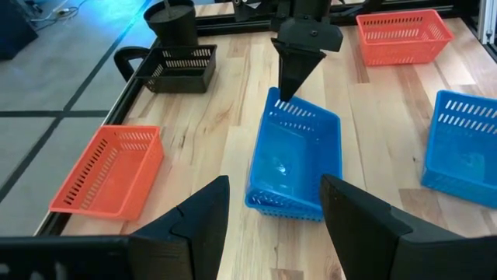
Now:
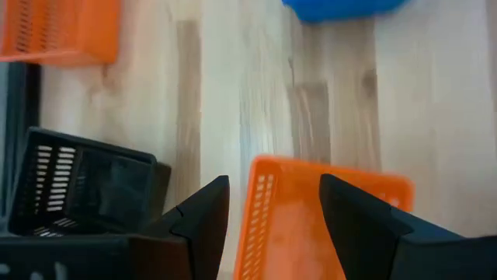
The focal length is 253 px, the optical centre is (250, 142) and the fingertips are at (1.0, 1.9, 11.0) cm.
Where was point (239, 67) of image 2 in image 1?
[235, 246]
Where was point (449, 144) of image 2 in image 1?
out of view
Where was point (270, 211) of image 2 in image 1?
out of view
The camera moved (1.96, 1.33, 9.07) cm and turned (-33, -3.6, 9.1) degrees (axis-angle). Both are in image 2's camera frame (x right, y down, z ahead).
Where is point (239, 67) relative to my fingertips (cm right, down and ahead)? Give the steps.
In image 1: (235, 246)
Lens distortion: small
Corrected for the turn = (235, 246) rotated by (33, 3.6, -9.1) degrees = (256, 95)
Disparity in y = 95 − 67 = 28 px
Pixels from centre = 95 − 142 = -47 px
Depth = (focal length × move down − pixels from centre × move ahead) ÷ disparity = (253 × 1.33 − (-47) × 9.07) ÷ 28 = (336.49 − (-426.29)) ÷ 28 = 762.78 ÷ 28 = 27.2 cm
Right of the camera = (x − centre x) × depth ÷ focal length = (239 − 250) × 27.2 ÷ 253 = -1.2 cm
Down from the camera = (y − centre y) × depth ÷ focal length = (67 − 142) × 27.2 ÷ 253 = -8.1 cm
Offset = (right, down, depth) − fingertips = (-1.2, -8.1, 27.2) − (1.0, 1.9, 11.0) = (-2.2, -10.0, 16.2) cm
Between the fingers? no
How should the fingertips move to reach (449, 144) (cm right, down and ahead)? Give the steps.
In image 1: out of view, so can't triangulate
Estimated depth ≈ 21.3 cm
Right of the camera ≈ 17.0 cm
Down from the camera ≈ 0.1 cm
Offset = (right, down, depth) − fingertips = (17.0, 0.1, 21.3) − (1.0, 1.9, 11.0) = (16.0, -1.8, 10.3) cm
Between the fingers? no
